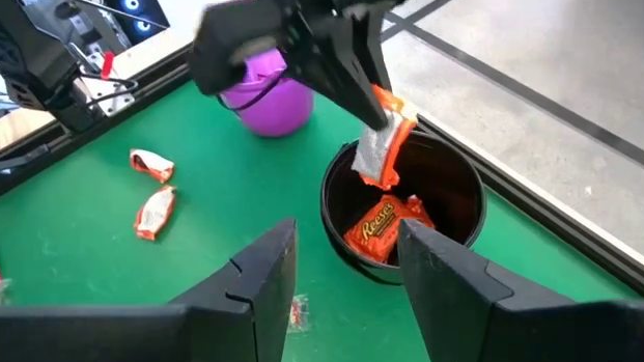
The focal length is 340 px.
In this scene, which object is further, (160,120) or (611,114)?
(611,114)

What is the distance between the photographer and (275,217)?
1.447 feet

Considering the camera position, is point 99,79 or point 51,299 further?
point 99,79

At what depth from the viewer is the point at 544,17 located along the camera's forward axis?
6.013ft

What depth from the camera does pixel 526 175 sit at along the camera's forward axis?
52.60 inches

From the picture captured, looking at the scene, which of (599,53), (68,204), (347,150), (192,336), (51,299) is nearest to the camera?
(192,336)

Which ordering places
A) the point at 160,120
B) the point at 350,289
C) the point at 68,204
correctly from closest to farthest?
1. the point at 350,289
2. the point at 68,204
3. the point at 160,120

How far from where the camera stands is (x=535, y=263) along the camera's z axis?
37.2 cm

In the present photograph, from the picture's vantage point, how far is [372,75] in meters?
0.237

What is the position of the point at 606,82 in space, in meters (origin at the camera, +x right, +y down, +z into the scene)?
(1.327, -0.459, 1.548)

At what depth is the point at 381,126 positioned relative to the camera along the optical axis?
0.234m

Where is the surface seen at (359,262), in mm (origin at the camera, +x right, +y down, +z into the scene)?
(32, 70, 291)

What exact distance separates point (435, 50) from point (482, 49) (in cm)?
24.4

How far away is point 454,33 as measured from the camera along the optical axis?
6.048 ft

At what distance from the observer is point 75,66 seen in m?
0.481

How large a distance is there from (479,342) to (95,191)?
0.570 metres

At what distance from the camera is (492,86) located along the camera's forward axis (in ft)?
5.273

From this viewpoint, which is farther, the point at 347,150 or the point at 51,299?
the point at 51,299

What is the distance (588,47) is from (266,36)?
6.980 ft

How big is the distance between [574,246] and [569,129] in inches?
53.25

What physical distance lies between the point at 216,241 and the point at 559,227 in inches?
16.05

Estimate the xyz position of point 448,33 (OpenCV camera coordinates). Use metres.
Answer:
(0.700, -0.814, 1.849)

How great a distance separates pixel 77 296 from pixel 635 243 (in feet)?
5.166
